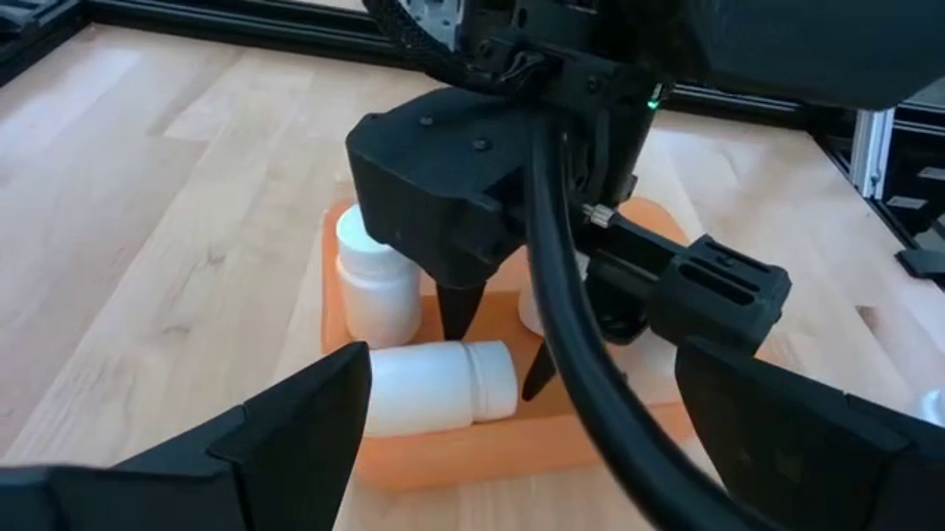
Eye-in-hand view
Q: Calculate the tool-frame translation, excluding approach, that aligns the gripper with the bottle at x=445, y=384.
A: Left by 2.4 centimeters, down by 6.3 centimeters.
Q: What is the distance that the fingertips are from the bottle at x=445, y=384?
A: Approximately 10.6 centimeters.
